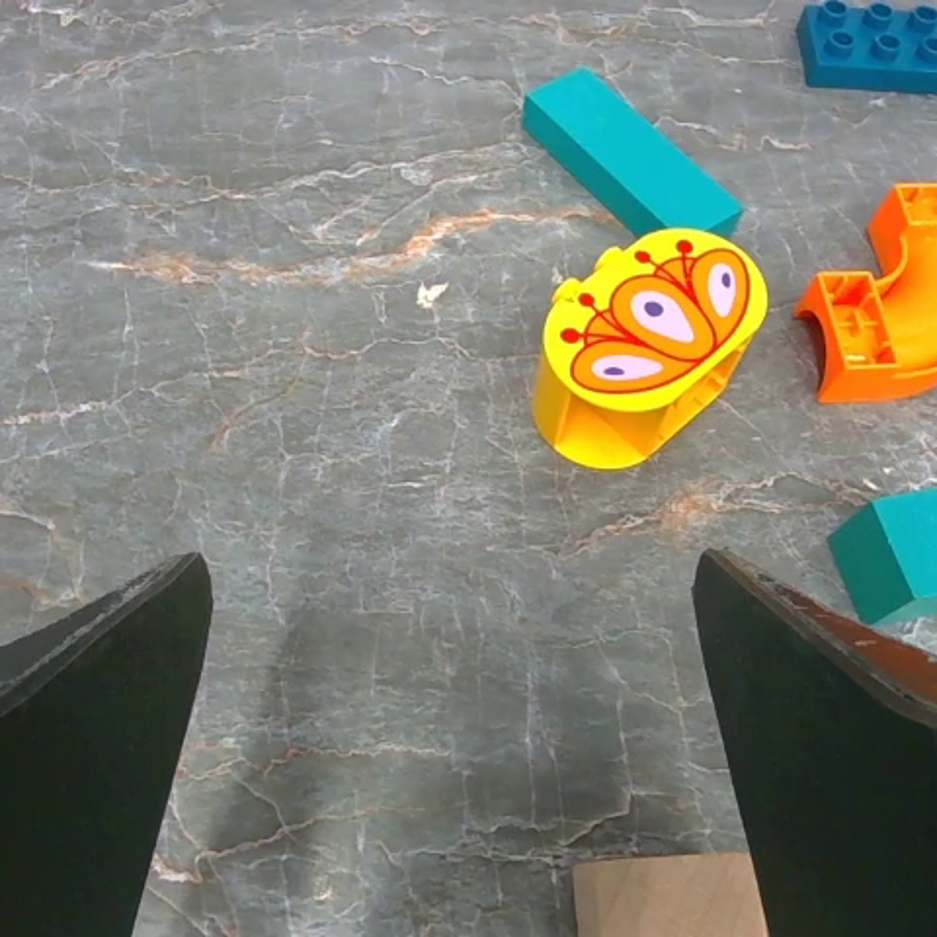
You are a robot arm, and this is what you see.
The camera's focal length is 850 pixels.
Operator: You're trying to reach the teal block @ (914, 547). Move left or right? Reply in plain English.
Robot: Compared with the jaws, the teal block @ (914, 547) is off to the right.
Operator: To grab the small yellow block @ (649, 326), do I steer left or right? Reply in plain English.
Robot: Measured against the claw, the small yellow block @ (649, 326) lies right.
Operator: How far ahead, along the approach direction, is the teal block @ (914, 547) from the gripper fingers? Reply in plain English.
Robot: Looking down the gripper's axis, the fingertips are behind the teal block @ (914, 547) by 0.027 m.
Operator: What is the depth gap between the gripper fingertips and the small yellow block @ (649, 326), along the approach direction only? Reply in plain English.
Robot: In the gripper's forward direction, the gap from the tips to the small yellow block @ (649, 326) measures 0.077 m.
